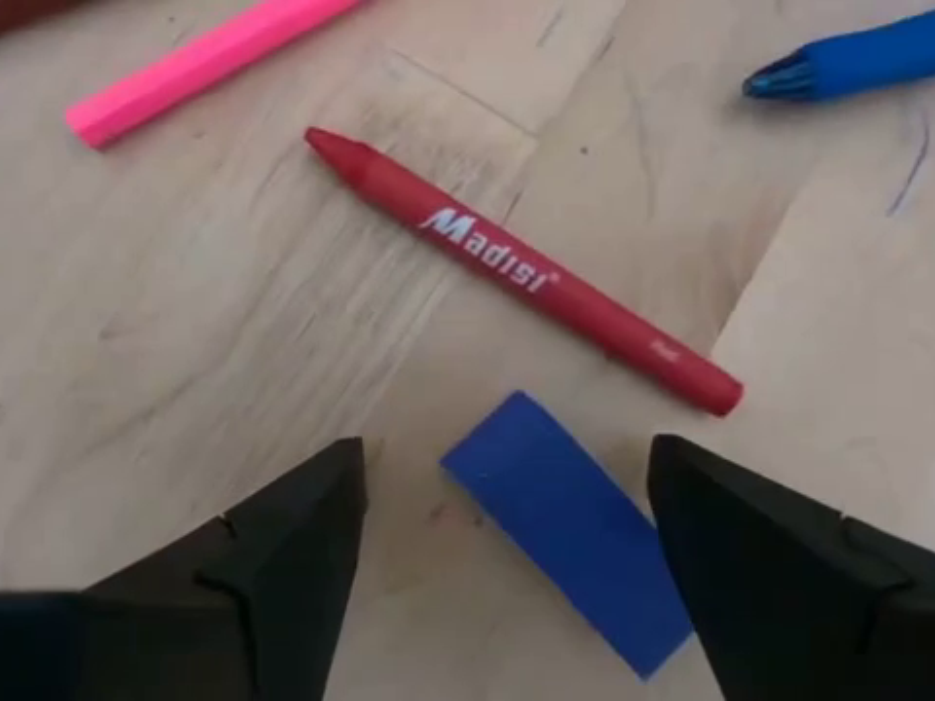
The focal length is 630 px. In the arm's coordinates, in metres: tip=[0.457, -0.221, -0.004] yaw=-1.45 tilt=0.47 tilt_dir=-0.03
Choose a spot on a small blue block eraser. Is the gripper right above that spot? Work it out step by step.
Small blue block eraser: at (567, 530)
Where the gripper would land: (505, 461)
Error right in the image ~ 0.010 m
Error up in the image ~ -0.011 m
Image right, in the arm's axes = (cos(yaw), sin(yaw)) = (cos(-1.45), sin(-1.45)) = (0.121, -0.993)
Image up, in the arm's axes = (-sin(yaw), cos(yaw)) = (0.993, 0.121)
Move = error right * image right + error up * image up = 0.010 * (0.121, -0.993) + (-0.011) * (0.993, 0.121) = (-0.010, -0.011) m
Goal = tip + move = (0.457, -0.221) + (-0.010, -0.011) = (0.447, -0.232) m
Length of the move = sqrt((-0.010)**2 + (-0.011)**2) = 0.015 m
Lined up (within 0.02 m)? 0.015 < 0.02, so yes
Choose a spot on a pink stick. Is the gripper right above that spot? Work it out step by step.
Pink stick: at (207, 63)
Where the gripper would land: (505, 461)
Error right in the image ~ -0.051 m
Error up in the image ~ 0.067 m
Image right, in the arm's axes = (cos(yaw), sin(yaw)) = (cos(-1.45), sin(-1.45)) = (0.121, -0.993)
Image up, in the arm's axes = (-sin(yaw), cos(yaw)) = (0.993, 0.121)
Move = error right * image right + error up * image up = -0.051 * (0.121, -0.993) + 0.067 * (0.993, 0.121) = (0.060, 0.059) m
Goal = tip + move = (0.457, -0.221) + (0.060, 0.059) = (0.517, -0.162) m
Length of the move = sqrt(0.060**2 + 0.059**2) = 0.084 m
Lined up (within 0.02 m)? 0.084 >= 0.02, so no
